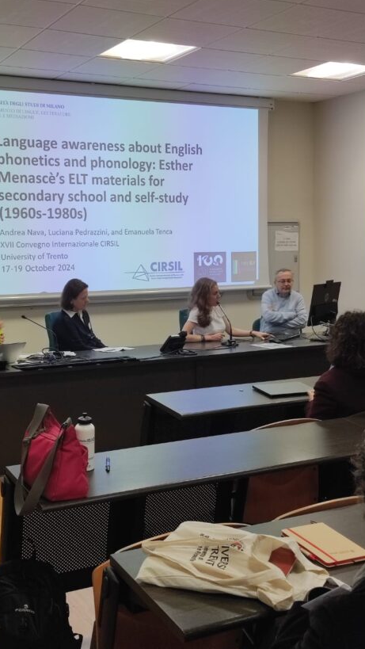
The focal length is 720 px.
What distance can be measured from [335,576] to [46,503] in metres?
0.84

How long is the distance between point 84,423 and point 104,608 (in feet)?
2.20

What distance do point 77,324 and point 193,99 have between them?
274cm

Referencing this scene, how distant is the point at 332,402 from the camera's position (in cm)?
299

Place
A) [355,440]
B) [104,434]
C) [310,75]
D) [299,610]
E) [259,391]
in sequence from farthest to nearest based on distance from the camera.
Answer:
[310,75], [104,434], [259,391], [355,440], [299,610]

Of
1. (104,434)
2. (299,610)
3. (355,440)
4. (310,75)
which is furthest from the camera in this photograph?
(310,75)

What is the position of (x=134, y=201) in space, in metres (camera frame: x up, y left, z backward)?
(1.12, 0.44, -6.56)

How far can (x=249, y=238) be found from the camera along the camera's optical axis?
7162mm

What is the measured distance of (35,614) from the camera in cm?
217

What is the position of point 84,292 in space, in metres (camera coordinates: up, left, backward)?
(0.23, 0.70, -5.13)

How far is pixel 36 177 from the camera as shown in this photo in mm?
6065

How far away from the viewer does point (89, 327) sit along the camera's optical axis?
5283 millimetres

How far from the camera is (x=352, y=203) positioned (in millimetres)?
7103

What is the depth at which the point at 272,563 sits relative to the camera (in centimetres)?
160

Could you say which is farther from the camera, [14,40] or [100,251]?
[100,251]

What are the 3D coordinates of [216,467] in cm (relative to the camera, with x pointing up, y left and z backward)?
(-47, -11, -235)

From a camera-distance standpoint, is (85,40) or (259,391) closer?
(259,391)

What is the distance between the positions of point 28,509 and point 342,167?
597 centimetres

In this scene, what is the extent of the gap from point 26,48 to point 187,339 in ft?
7.74

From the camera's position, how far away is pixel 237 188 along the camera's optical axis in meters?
7.04

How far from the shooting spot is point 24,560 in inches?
91.6

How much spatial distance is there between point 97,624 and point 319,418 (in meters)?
1.47

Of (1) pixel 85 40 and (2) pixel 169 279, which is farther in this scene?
(2) pixel 169 279
